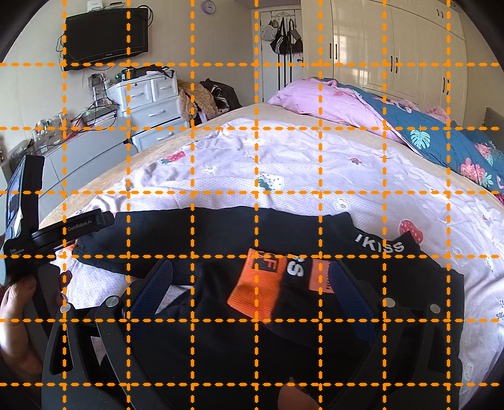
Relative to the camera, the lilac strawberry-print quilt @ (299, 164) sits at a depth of 0.43m.
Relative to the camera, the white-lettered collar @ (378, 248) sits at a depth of 0.24m.
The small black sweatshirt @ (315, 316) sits 0.18m from the camera.
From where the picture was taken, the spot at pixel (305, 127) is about 0.57m away.
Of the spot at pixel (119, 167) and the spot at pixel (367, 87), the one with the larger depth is the spot at pixel (367, 87).
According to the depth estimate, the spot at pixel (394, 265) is 0.21m from the camera.
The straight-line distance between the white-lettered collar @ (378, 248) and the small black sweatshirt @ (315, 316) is 0.15m.
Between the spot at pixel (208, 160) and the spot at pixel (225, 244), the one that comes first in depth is the spot at pixel (225, 244).
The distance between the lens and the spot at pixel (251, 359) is 0.14m.
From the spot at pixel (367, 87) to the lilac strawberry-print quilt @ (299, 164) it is 2.34m.
